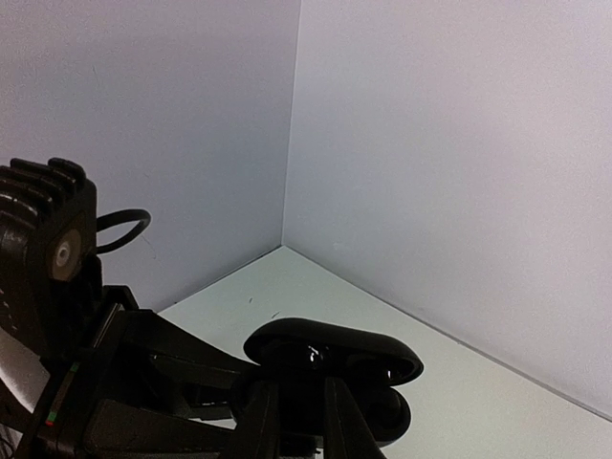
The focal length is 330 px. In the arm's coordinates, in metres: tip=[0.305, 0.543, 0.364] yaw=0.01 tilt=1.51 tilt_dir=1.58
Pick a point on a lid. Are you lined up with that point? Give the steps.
Lid: pixel (335, 346)
Spot straight below the gripper: (295, 409)
Error right in the image ≈ 0.012 m
Error up in the image ≈ 0.018 m
Image right, in the arm's axes = (cos(yaw), sin(yaw)) = (cos(0.01), sin(0.01)) = (1.000, 0.010)
Image up, in the arm's axes = (-sin(yaw), cos(yaw)) = (-0.010, 1.000)
Move = error right × image right + error up × image up = 0.012 × (1.000, 0.010) + 0.018 × (-0.010, 1.000) = (0.012, 0.018) m
New position = tip + move = (0.305, 0.543) + (0.012, 0.018) = (0.317, 0.561) m
Length of the move = √(0.012² + 0.018²) = 0.022 m
Lined up (within 0.02 m)? 0.022 ≥ 0.02, so no
